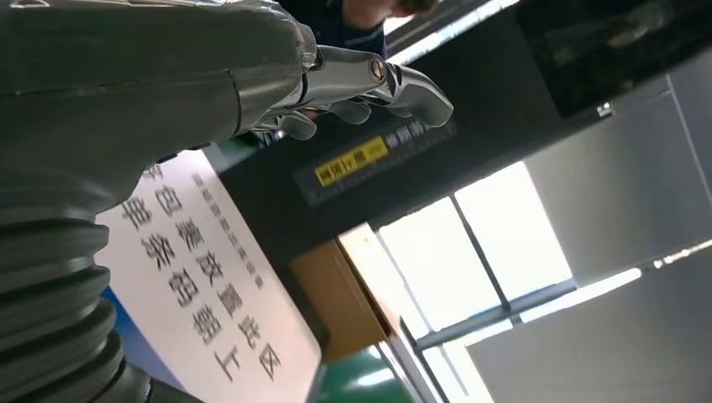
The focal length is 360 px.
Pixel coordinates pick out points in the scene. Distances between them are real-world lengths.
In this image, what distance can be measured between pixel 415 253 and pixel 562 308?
4.719 feet

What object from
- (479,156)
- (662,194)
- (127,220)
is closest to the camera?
(127,220)

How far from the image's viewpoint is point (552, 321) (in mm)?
3369

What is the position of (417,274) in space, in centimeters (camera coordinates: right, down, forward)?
(62.2, 72.6, 375.4)

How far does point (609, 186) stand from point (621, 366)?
1702mm

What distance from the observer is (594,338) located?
3309mm

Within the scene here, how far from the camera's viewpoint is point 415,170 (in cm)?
46.1

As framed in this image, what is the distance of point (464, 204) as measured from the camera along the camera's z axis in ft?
11.292

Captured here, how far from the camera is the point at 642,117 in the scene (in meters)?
2.881

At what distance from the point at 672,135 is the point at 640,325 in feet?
5.472

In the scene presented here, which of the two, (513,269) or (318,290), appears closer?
(318,290)

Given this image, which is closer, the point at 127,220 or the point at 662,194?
the point at 127,220

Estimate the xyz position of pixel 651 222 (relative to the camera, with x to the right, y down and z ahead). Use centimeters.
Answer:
(247.9, 14.5, 301.1)

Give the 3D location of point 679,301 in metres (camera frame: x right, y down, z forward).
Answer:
(2.780, 0.837, 3.088)

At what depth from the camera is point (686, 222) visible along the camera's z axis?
2.961 meters

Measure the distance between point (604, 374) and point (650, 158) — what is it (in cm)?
201.9

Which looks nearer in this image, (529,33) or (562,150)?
(529,33)

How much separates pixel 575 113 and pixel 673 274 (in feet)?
12.026

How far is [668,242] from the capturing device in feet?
9.886

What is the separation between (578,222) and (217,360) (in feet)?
11.415

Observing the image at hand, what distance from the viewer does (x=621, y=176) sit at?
9.817 ft

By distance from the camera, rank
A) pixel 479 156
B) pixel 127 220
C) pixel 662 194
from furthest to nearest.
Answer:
pixel 662 194 > pixel 479 156 > pixel 127 220

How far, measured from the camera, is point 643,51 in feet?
1.293
